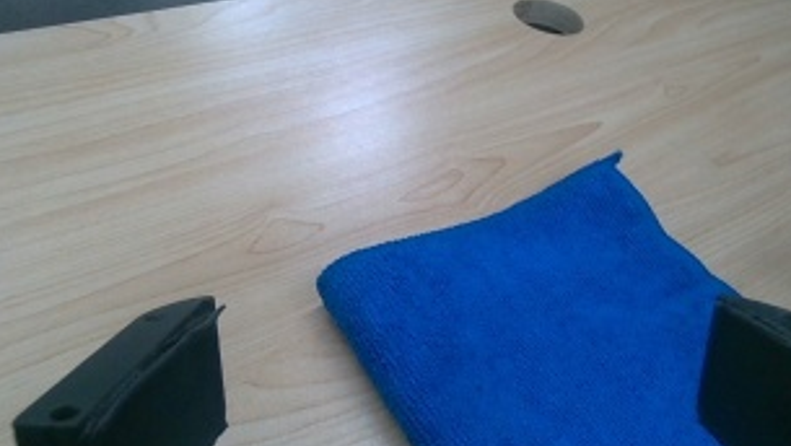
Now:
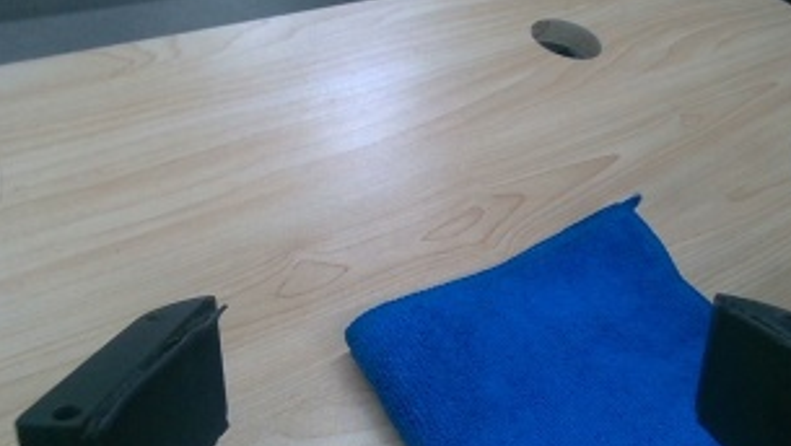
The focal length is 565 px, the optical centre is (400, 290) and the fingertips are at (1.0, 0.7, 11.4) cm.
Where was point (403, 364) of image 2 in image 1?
[375, 309]
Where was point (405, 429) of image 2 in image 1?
[377, 373]
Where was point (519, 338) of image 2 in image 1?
[498, 290]
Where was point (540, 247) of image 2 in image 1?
[521, 205]
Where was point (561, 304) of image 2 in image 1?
[541, 258]
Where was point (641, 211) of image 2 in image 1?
[623, 168]
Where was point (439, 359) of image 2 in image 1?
[413, 304]
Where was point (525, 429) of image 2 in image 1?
[503, 376]
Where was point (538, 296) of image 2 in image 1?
[517, 251]
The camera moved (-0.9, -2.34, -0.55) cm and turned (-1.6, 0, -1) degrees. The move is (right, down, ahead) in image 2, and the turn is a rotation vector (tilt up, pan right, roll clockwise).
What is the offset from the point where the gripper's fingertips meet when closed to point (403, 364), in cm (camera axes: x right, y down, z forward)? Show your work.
In image 1: (375, 309)
Lens distortion: small
With the camera's turn undone = (375, 309) rotated by (1.6, 0, 1) degrees = (375, 293)
Parallax in y = 293 - 364 = -71 px
Pixels from centre = 293 - 290 = 3 px
Depth = (focal length * move down - pixels from centre * move ahead) / parallax = (565 * (-2.34) - 3 * (-0.55)) / (-71) = (-1322.1 - (-1.65)) / (-71) = -1320.45 / (-71) = 18.6 cm
Right of the camera = (x - centre x) * depth / focal length = (403 - 400) * 18.6 / 565 = 0.1 cm
Down from the camera = (y - centre y) * depth / focal length = (364 - 290) * 18.6 / 565 = 2.4 cm
From the fingertips = (right, down, depth) - fingertips = (0.1, 2.4, 18.6) - (1.0, 0.7, 11.4) = (-0.9, 1.7, 7.2) cm
Between the fingers? no
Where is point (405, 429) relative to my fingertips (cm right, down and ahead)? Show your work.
In image 1: (377, 373)
Lens distortion: small
With the camera's turn undone = (377, 373) rotated by (1.6, 0, 1) degrees = (376, 357)
Parallax in y = 357 - 429 = -72 px
Pixels from centre = 357 - 290 = 67 px
Depth = (focal length * move down - pixels from centre * move ahead) / parallax = (565 * (-2.34) - 67 * (-0.55)) / (-72) = (-1322.1 - (-36.85)) / (-72) = -1285.25 / (-72) = 17.9 cm
Right of the camera = (x - centre x) * depth / focal length = (405 - 400) * 17.9 / 565 = 0.2 cm
Down from the camera = (y - centre y) * depth / focal length = (429 - 290) * 17.9 / 565 = 4.4 cm
From the fingertips = (right, down, depth) - fingertips = (0.2, 4.4, 17.9) - (1.0, 0.7, 11.4) = (-0.8, 3.7, 6.5) cm
Between the fingers? no
